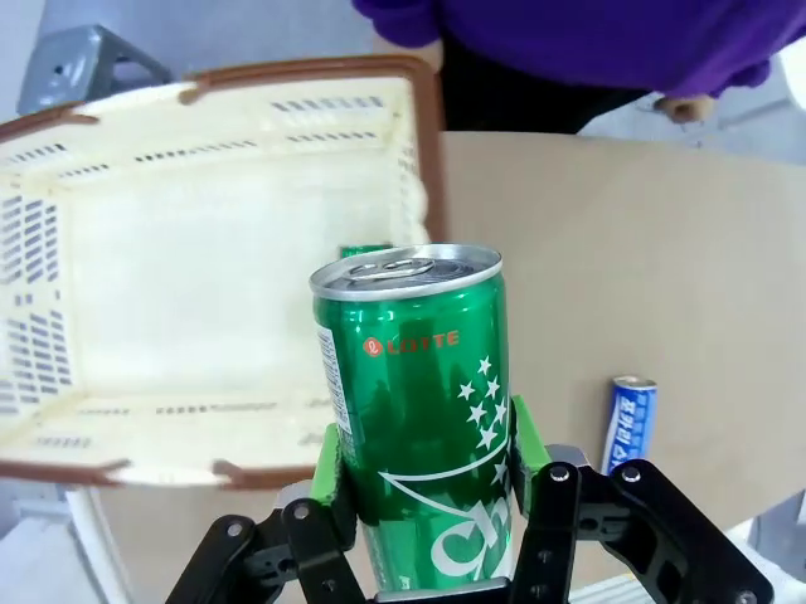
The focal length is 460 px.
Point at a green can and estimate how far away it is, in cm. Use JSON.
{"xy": [416, 403], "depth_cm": 10.5}
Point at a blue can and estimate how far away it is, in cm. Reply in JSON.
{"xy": [627, 422], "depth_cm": 45.8}
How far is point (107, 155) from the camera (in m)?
0.326
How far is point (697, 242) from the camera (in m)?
0.493
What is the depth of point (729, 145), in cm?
132.0
